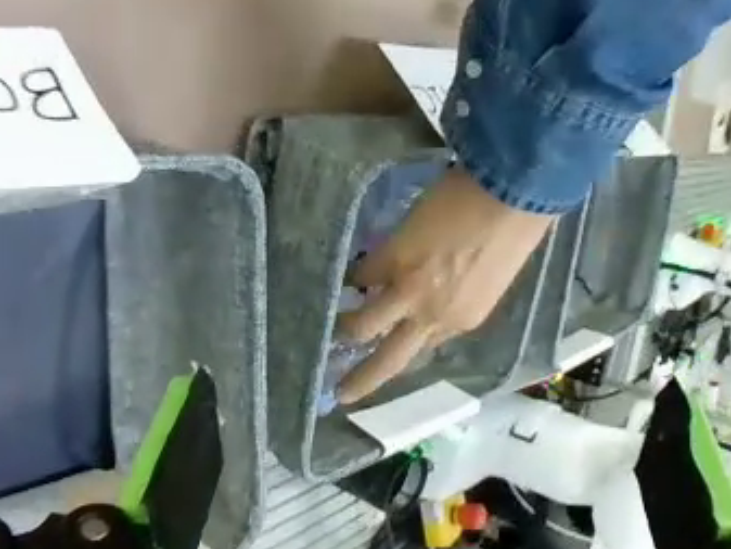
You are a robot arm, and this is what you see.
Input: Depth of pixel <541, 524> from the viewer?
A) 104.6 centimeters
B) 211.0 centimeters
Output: B
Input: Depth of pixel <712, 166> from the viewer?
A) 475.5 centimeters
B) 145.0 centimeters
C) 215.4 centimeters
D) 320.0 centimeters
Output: C
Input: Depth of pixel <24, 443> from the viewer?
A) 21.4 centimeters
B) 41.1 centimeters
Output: B
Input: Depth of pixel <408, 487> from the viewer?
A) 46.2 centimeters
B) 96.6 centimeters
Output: B
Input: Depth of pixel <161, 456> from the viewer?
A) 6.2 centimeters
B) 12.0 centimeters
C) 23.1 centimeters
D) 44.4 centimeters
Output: B
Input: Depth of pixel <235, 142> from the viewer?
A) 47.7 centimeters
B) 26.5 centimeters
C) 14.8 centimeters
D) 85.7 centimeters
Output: A
